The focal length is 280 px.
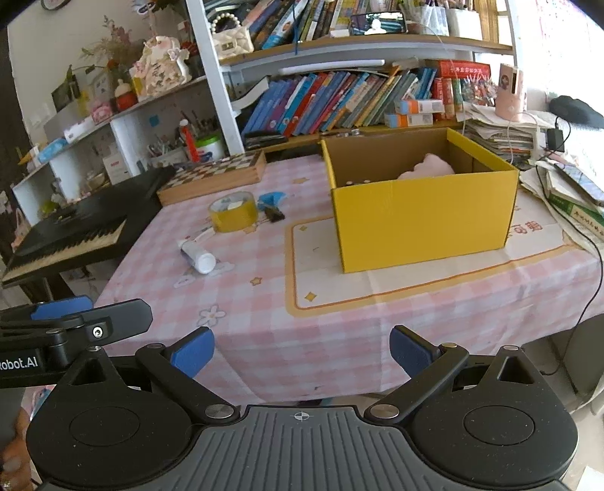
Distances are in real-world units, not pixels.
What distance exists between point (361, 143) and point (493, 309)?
0.33 meters

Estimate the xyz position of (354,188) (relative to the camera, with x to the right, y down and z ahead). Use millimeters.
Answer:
(51, -74, 277)

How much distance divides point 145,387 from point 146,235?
592mm

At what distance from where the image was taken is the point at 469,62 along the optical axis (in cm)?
64.6

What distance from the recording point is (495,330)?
0.32m

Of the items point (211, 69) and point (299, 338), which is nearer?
point (299, 338)

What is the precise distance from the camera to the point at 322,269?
1.201ft

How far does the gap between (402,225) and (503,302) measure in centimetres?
16.6

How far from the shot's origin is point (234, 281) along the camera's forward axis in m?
0.38

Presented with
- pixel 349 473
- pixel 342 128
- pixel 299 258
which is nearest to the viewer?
pixel 349 473

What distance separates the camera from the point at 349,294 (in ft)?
1.06

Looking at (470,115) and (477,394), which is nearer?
(477,394)

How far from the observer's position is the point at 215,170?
2.192 ft

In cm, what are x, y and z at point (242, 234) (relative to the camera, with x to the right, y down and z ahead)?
(-10.5, -4.6, 47.8)

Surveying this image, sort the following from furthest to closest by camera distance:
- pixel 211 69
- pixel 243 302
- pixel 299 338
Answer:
pixel 211 69
pixel 243 302
pixel 299 338

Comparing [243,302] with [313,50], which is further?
[313,50]

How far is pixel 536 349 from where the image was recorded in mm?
791

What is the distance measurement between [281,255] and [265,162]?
43.3cm

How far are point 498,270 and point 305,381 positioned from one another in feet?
0.98

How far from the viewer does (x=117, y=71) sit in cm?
69.0

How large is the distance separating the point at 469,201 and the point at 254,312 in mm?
285

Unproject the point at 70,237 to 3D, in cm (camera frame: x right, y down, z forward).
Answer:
(-74.6, -7.4, 67.0)

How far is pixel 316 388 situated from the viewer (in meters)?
0.38
